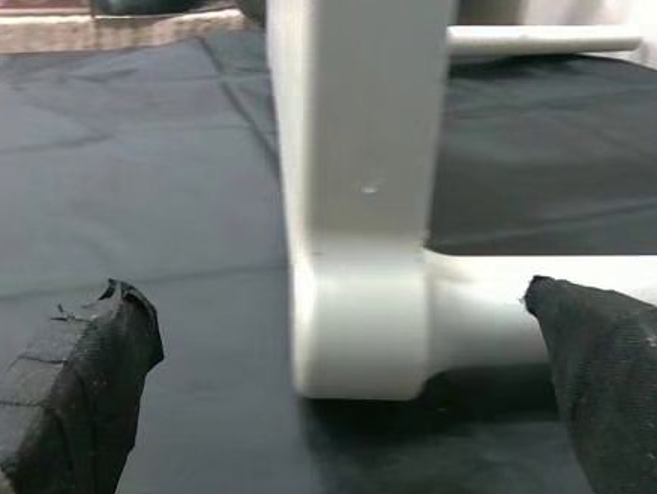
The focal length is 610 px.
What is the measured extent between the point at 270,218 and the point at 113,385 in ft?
0.810

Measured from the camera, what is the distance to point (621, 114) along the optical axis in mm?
515

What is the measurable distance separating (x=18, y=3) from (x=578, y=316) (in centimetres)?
112.9

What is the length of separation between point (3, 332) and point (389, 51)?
182 millimetres

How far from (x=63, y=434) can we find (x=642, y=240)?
1.032ft

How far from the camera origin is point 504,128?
47.7cm

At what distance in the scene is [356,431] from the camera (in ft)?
0.628

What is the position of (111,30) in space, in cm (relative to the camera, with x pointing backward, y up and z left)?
(-102.3, 36.0, 36.1)

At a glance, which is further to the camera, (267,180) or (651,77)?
(651,77)

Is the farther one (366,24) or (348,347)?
(348,347)

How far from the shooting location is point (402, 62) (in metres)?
0.159

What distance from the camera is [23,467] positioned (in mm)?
61

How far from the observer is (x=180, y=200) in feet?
1.145

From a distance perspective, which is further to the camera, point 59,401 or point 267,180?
point 267,180

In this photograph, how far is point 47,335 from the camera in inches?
3.18

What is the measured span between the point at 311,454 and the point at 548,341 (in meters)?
0.101

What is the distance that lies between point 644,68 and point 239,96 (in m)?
0.442

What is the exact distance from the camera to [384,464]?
180 millimetres

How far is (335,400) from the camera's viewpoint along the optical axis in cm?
20.4

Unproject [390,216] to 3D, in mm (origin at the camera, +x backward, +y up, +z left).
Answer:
(-180, 9, -18)

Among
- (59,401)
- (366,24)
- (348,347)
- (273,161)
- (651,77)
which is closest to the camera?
(59,401)

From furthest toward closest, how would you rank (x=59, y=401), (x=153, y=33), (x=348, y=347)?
1. (x=153, y=33)
2. (x=348, y=347)
3. (x=59, y=401)

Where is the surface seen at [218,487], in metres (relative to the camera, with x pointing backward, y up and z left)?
(-0.173, -0.067, 0.031)
